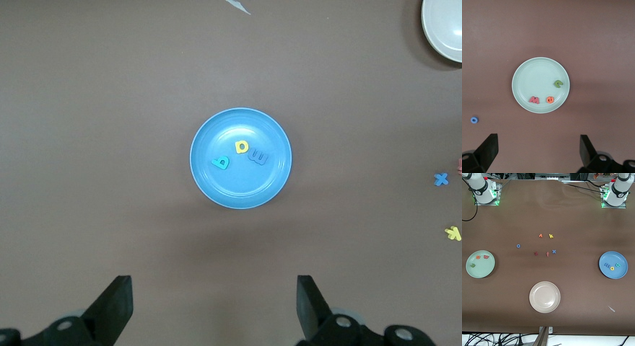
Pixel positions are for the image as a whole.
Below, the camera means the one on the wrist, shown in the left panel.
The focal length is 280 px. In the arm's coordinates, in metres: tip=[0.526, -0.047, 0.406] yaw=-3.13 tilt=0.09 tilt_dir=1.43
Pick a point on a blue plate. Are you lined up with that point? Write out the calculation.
Blue plate: at (242, 193)
Where the gripper would land: (231, 172)
Offset right in the image ≈ 0.022 m
Offset up in the image ≈ -0.043 m
Image right, in the arm's axes = (cos(yaw), sin(yaw)) = (cos(-3.13), sin(-3.13)) = (-1.000, -0.012)
Image up, in the arm's axes = (-sin(yaw), cos(yaw)) = (0.012, -1.000)
Move = offset right · image right + offset up · image up = 0.022 · (-1.000, -0.012) + (-0.043) · (0.012, -1.000) = (-0.023, 0.043) m
Goal = tip + move = (0.526, -0.047) + (-0.023, 0.043) = (0.503, -0.004) m
Distance to move = √((-0.023)² + 0.043²) = 0.049 m
Lined up (within 0.02 m)? 0.049 ≥ 0.02, so no
